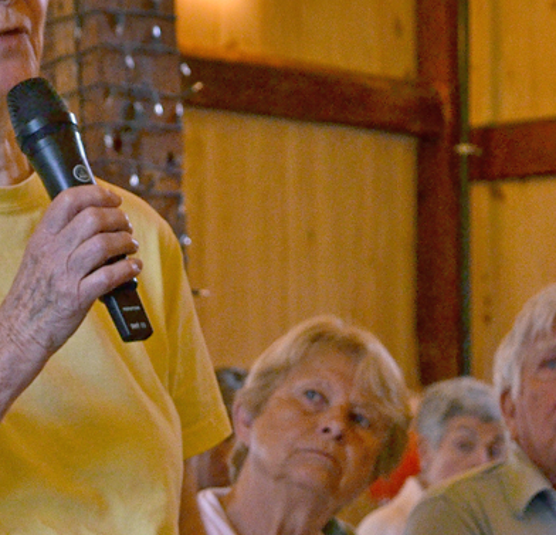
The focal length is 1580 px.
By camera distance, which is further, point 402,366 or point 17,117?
point 402,366

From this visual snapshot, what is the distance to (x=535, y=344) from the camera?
2759mm

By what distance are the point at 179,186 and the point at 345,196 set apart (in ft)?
13.3

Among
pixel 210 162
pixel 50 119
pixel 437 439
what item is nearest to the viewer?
pixel 50 119

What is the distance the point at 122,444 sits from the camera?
133 centimetres

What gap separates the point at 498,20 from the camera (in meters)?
7.41

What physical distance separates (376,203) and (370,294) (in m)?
0.42

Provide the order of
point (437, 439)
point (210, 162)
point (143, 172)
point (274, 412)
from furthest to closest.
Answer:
point (210, 162) → point (437, 439) → point (143, 172) → point (274, 412)

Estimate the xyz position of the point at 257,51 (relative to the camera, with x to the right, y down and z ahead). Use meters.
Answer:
(-0.09, -0.92, 6.71)

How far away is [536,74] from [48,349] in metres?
6.35

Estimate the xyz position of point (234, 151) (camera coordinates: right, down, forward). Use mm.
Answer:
(-180, -485, 6565)

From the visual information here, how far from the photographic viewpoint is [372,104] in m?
7.04

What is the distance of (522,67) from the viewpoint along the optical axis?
7.32 meters

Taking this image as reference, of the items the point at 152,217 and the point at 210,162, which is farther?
the point at 210,162

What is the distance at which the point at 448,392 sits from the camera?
4453mm

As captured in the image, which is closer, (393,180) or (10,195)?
(10,195)

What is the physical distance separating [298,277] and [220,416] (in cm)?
522

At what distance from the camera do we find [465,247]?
7.30 meters

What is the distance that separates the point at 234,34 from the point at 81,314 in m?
5.58

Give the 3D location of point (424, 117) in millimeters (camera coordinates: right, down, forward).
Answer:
(674, -690, 7253)

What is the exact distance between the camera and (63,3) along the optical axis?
2.99 metres

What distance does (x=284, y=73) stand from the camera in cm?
670

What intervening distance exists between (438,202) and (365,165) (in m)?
0.41
